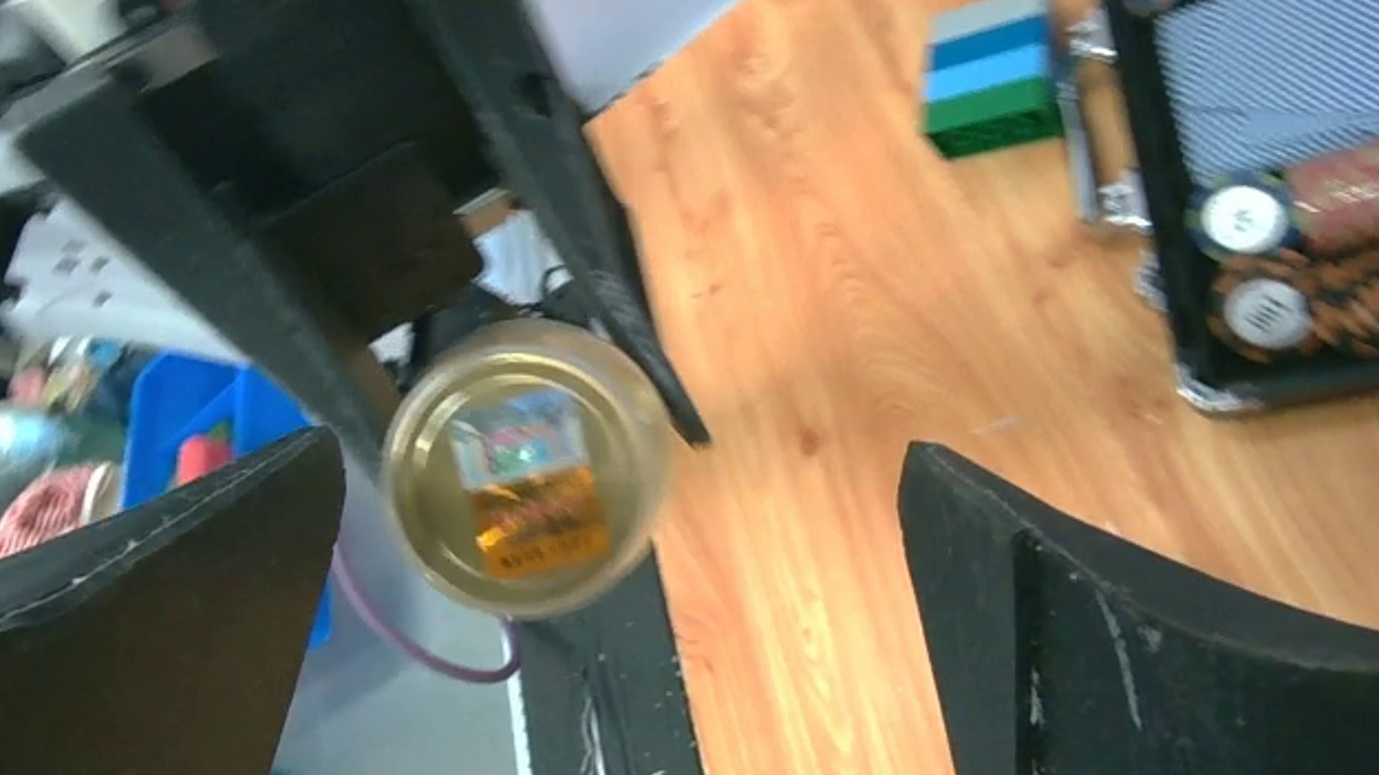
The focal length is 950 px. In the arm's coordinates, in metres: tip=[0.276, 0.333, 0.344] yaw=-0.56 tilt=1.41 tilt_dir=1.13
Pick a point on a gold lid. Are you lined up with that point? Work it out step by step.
Gold lid: at (524, 471)
Spot straight below the gripper: (616, 453)
Offset right in the image: about -0.006 m
Offset up in the image: about -0.005 m
Image right, in the arm's axes = (cos(yaw), sin(yaw)) = (cos(-0.56), sin(-0.56)) = (0.847, -0.531)
Image up, in the arm's axes = (-sin(yaw), cos(yaw)) = (0.531, 0.847)
Move = offset right * image right + offset up * image up = -0.006 * (0.847, -0.531) + (-0.005) * (0.531, 0.847) = (-0.008, -0.001) m
New position = tip + move = (0.276, 0.333) + (-0.008, -0.001) = (0.268, 0.332) m
Length of the move = sqrt((-0.008)^2 + (-0.001)^2) = 0.008 m
Lined up (within 0.02 m)? 0.008 < 0.02, so yes
